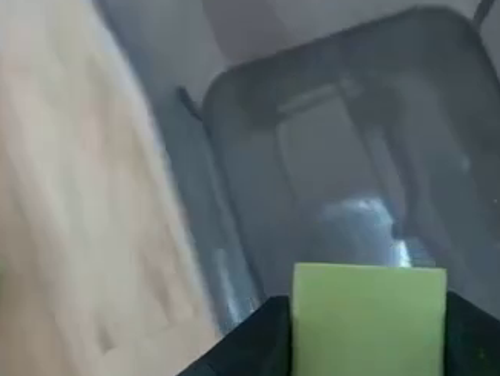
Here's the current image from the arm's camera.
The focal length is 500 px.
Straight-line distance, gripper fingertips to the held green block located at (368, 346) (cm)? 1.7
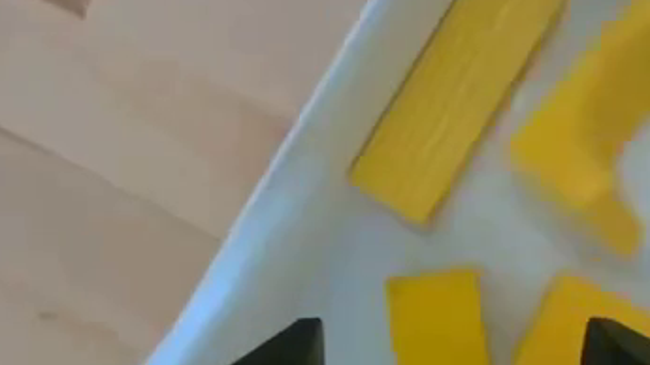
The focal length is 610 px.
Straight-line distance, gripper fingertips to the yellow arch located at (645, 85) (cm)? 8.8
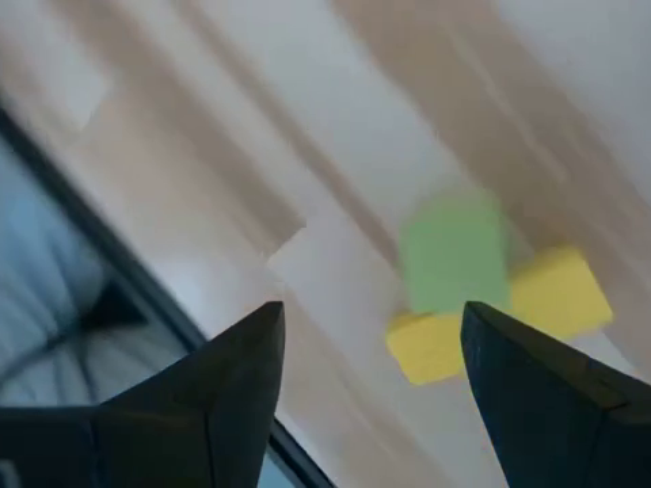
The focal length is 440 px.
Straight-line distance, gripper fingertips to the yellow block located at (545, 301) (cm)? 6.4
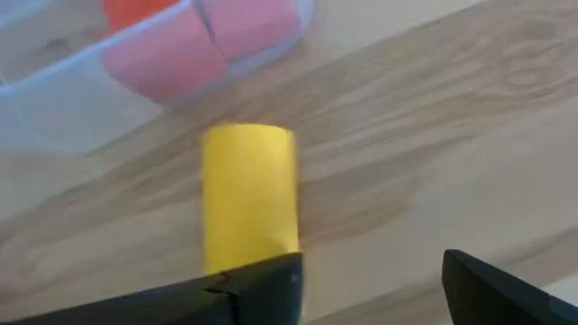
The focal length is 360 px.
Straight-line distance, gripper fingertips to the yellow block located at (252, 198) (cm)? 4.2
